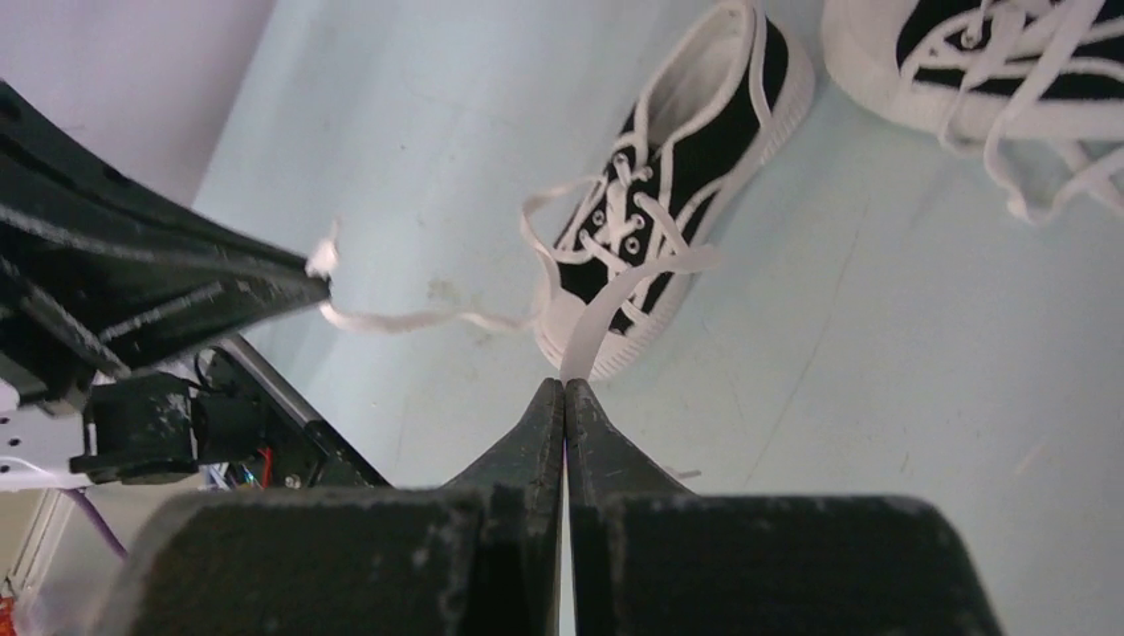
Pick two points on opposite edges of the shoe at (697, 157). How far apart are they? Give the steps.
True size: about 23.4 cm
Edge pixels: (534, 331), (800, 49)
Size in the image = sqrt((800 - 534)^2 + (331 - 49)^2) = 388 px
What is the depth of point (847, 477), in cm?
32.3
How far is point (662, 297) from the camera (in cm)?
35.1
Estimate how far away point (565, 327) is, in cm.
37.3
